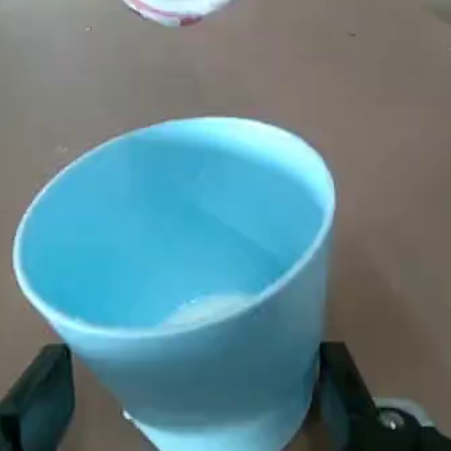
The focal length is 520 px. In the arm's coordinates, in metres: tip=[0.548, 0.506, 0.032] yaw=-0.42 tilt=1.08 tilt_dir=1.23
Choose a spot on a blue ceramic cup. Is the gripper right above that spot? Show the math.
Blue ceramic cup: at (170, 252)
Where the gripper would land: (214, 404)
Offset right in the picture ≈ -0.005 m
Offset up in the picture ≈ 0.022 m
Picture right, in the arm's axes = (cos(yaw), sin(yaw)) = (cos(-0.42), sin(-0.42)) = (0.913, -0.408)
Picture up, in the arm's axes = (-sin(yaw), cos(yaw)) = (0.408, 0.913)
Move = offset right × picture right + offset up × picture up = -0.005 × (0.913, -0.408) + 0.022 × (0.408, 0.913) = (0.004, 0.022) m
New position = tip + move = (0.548, 0.506) + (0.004, 0.022) = (0.552, 0.528) m
Distance to move = √(0.004² + 0.022²) = 0.022 m
Lined up (within 0.02 m)? 0.022 ≥ 0.02, so no
